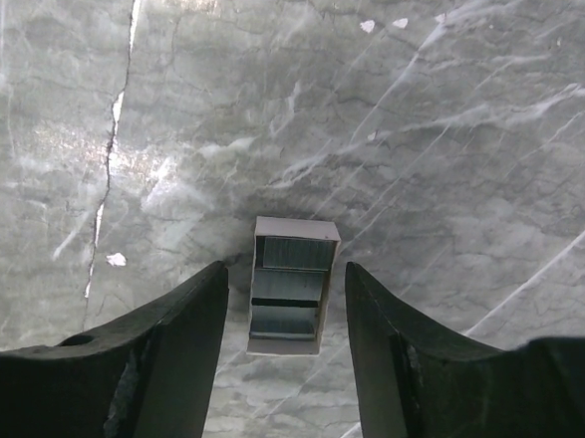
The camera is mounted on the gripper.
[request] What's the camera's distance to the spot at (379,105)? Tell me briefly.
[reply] Around 134 millimetres.
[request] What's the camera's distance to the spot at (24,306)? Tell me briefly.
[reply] Around 154 millimetres.
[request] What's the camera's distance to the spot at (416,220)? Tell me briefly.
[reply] Around 152 millimetres.
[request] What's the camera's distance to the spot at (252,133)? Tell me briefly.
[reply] Around 135 millimetres.
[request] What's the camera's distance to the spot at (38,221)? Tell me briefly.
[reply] Around 141 millimetres.
